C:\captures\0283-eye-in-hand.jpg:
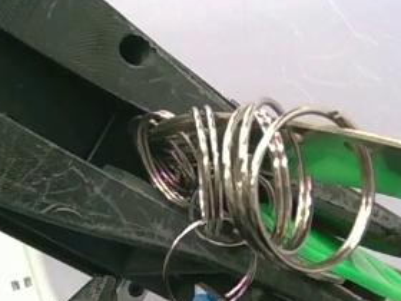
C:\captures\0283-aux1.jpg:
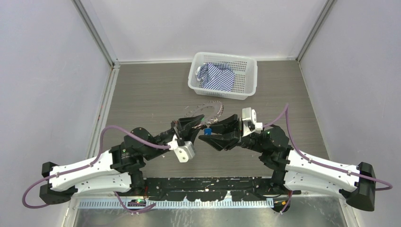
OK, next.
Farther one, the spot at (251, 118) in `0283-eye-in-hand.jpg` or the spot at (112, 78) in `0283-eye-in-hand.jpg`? the spot at (112, 78) in `0283-eye-in-hand.jpg`
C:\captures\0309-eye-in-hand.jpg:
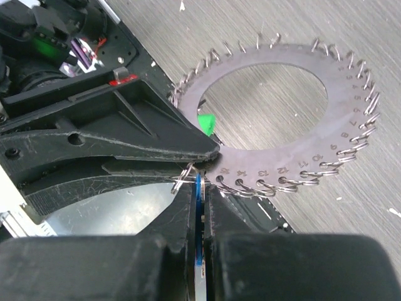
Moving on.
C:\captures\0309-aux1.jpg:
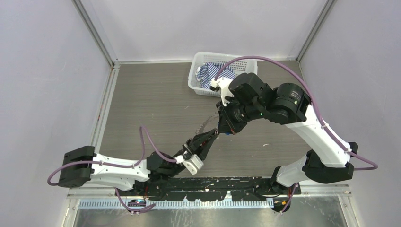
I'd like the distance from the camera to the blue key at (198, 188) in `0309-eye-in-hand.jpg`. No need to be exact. Its depth is about 0.13 m.
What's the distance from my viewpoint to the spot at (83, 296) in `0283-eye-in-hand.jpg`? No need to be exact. I'd say 0.13 m.
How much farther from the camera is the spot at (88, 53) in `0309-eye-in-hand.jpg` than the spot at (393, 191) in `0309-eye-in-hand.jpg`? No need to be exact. 0.11 m.
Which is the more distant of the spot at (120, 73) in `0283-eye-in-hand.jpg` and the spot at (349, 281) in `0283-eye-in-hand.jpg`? It would be the spot at (120, 73) in `0283-eye-in-hand.jpg`.
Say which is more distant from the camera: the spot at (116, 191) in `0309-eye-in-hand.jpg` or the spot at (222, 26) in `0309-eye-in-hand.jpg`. Probably the spot at (116, 191) in `0309-eye-in-hand.jpg`.
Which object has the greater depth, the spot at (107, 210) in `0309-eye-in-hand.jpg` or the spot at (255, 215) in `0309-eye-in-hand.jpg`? The spot at (107, 210) in `0309-eye-in-hand.jpg` is further.
